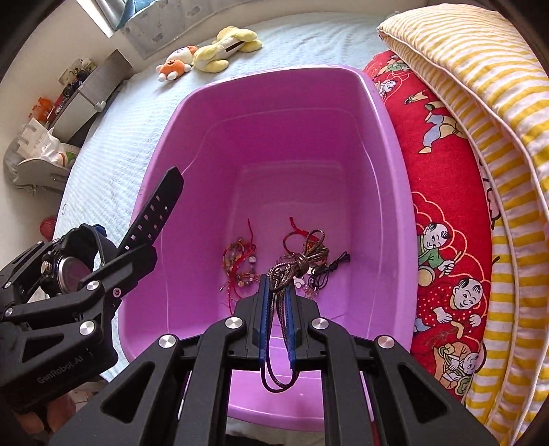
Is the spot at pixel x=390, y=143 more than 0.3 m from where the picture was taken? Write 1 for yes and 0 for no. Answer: 0
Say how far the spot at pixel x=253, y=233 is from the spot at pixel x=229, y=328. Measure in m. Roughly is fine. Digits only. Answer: 0.28
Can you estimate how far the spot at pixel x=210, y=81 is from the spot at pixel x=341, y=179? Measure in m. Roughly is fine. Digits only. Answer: 0.54
